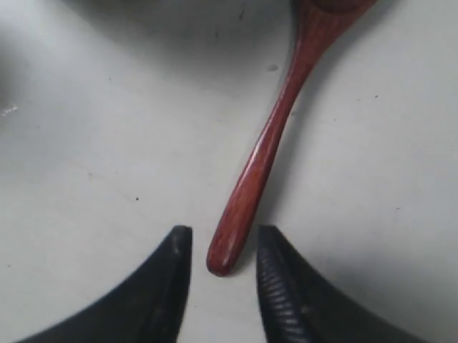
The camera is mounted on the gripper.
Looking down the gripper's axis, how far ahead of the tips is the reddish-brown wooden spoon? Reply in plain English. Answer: The along-axis distance from the fingertips to the reddish-brown wooden spoon works out to 6.2 cm.
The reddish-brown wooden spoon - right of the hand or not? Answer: Yes.
